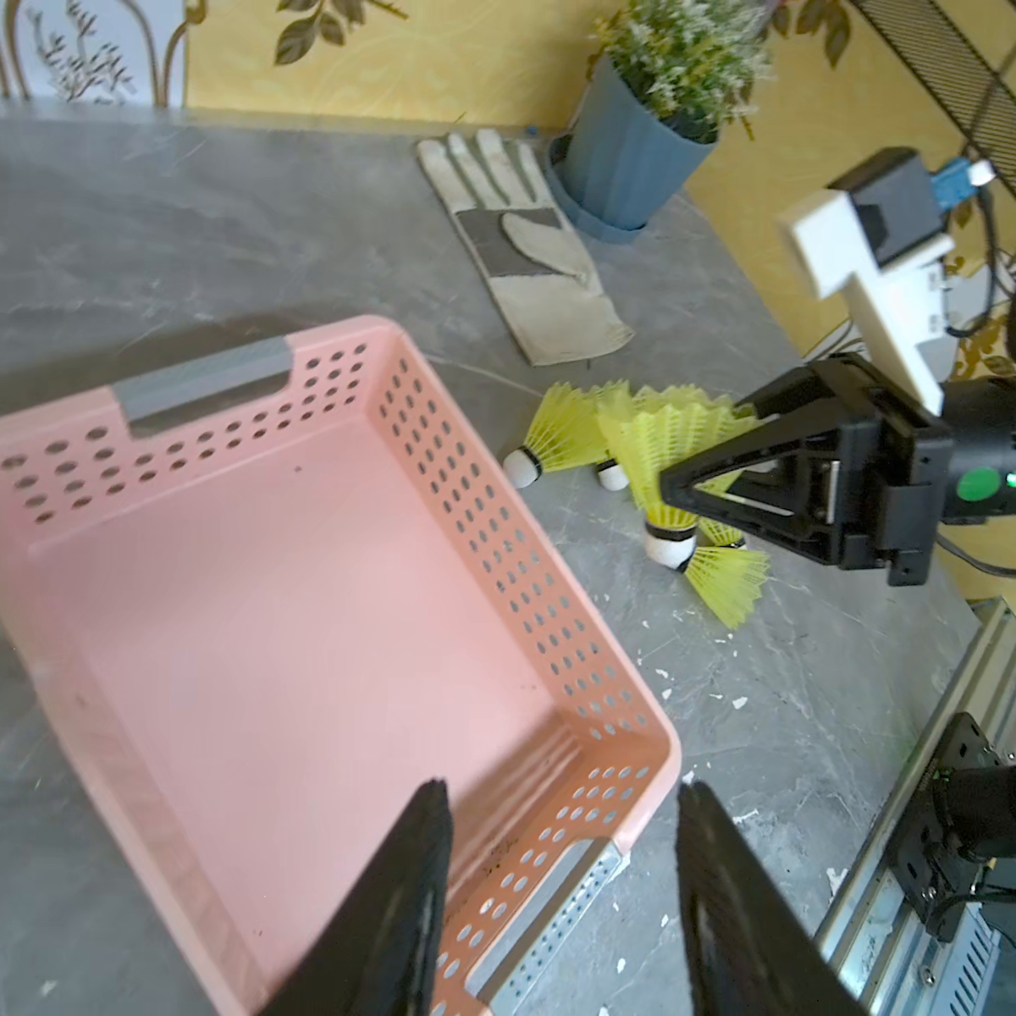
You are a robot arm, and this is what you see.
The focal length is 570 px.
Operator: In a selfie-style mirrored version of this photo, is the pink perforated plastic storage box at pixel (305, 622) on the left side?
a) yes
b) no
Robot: b
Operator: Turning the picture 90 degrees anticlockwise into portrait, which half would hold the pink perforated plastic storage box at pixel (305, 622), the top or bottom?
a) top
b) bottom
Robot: b
